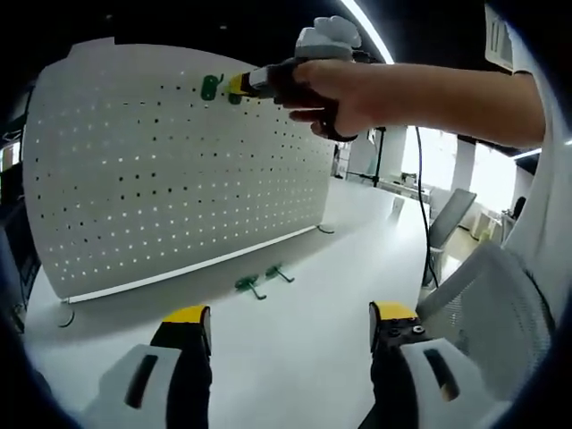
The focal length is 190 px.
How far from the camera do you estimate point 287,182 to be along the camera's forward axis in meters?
0.433

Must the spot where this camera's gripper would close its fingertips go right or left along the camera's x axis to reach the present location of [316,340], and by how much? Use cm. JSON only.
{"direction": "right", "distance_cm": 4.1}

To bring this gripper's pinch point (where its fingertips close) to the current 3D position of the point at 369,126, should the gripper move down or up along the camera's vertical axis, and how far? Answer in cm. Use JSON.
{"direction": "up", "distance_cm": 13.8}

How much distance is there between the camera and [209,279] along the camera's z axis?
11.89 inches

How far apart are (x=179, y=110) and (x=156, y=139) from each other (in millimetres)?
53

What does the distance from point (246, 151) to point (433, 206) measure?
18.644 ft

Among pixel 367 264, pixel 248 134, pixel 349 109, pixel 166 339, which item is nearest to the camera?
pixel 166 339

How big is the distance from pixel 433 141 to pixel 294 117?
5757 mm

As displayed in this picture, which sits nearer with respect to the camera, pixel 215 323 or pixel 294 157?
pixel 215 323

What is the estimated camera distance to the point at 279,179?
1.337 ft

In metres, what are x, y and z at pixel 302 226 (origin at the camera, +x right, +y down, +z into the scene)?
(0.041, 0.023, 0.539)

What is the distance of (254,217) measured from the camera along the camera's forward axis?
391 millimetres

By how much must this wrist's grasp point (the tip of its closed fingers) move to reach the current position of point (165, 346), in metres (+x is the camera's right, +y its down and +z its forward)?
(-0.051, 0.006, -0.069)

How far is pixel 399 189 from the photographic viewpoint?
3.080 m

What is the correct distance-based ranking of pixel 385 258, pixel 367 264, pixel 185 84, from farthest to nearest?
pixel 385 258
pixel 367 264
pixel 185 84

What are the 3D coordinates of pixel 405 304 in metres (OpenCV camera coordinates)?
(0.224, 0.164, 0.283)

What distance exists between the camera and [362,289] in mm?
327

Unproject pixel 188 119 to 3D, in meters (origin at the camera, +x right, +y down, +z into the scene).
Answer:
(-0.147, -0.146, 0.223)

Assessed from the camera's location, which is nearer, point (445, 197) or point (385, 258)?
point (385, 258)

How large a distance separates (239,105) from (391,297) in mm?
447

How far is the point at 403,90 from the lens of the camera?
0.102 m

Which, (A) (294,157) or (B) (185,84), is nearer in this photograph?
(B) (185,84)

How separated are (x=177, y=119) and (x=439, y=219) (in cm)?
136.6

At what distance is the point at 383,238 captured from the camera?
584 mm

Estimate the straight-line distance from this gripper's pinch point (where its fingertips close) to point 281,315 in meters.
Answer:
0.158

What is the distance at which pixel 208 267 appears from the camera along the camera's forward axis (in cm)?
33.3

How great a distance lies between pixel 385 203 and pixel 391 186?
7.980 feet
